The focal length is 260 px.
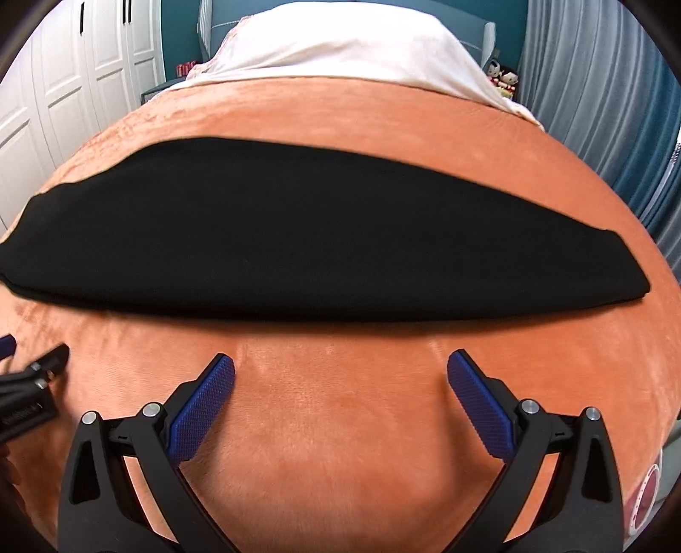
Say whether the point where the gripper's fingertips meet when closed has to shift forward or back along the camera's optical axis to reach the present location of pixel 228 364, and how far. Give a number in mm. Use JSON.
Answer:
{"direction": "back", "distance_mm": 22}

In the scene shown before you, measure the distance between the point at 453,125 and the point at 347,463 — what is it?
1.937 feet

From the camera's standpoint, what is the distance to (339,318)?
140 mm

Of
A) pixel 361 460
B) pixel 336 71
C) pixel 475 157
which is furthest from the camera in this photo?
pixel 336 71

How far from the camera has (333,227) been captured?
0.571 feet

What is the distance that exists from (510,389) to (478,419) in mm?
58

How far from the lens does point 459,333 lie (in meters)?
0.139

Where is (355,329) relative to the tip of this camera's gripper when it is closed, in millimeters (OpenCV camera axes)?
(8, -8, 10)

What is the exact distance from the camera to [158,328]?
0.128m

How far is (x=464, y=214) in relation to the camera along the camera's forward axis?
0.198 meters

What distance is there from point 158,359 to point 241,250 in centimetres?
8.5

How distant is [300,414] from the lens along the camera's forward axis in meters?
0.107

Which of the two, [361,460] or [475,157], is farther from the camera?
[475,157]

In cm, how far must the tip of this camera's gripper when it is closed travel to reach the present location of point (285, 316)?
3.6

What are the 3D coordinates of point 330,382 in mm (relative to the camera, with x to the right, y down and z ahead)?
(-4, 50, 118)

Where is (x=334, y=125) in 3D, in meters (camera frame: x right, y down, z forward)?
(-0.006, -0.233, 0.356)

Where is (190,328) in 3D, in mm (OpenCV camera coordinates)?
(-84, 29, 130)

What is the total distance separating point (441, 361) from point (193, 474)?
0.451 feet

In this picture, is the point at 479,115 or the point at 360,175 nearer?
the point at 360,175

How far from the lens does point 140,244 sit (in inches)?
6.03

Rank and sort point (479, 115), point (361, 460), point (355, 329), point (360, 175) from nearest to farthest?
point (361, 460)
point (355, 329)
point (360, 175)
point (479, 115)

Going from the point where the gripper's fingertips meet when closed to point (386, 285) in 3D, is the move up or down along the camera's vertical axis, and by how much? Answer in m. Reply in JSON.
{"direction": "up", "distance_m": 0.032}

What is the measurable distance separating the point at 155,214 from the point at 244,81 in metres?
0.843

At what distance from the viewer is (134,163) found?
0.216m

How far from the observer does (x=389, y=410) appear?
0.360ft

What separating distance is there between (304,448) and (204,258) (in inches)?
4.83

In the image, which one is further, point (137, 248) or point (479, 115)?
point (479, 115)
